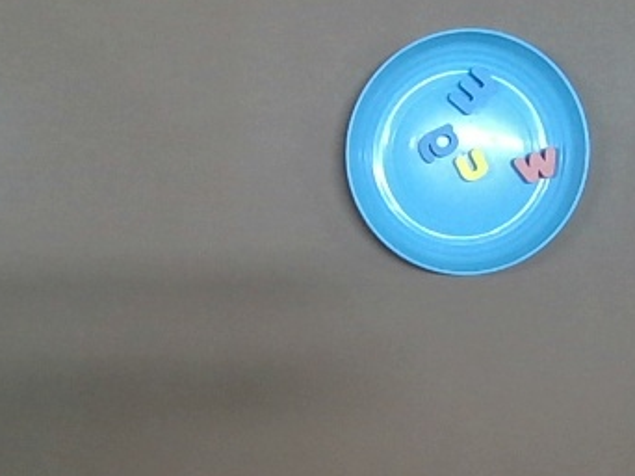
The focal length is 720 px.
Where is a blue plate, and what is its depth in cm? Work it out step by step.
Location: (468, 142)
Endpoints: (466, 30), (466, 274)
Span in the image = 274 - 30 = 244 px
Physical span ~ 19.6 cm
Depth = focal length * physical span / span in the image = 720 * 19.6 / 244 = 57.8 cm
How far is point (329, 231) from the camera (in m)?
0.613
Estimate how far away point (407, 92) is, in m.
0.590
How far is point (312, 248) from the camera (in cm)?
61.5
